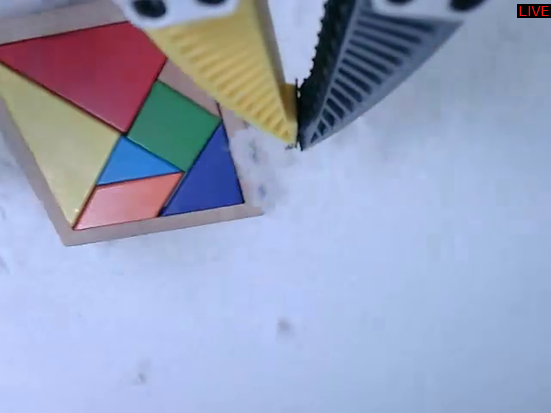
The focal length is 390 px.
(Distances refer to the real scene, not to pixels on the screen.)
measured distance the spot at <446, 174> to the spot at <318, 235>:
3.0 in.
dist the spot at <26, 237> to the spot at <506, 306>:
11.3 in.
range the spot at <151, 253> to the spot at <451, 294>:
7.1 in.
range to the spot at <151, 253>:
8.9 in.
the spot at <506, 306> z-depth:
9.5 in.
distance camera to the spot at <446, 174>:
8.3 in.
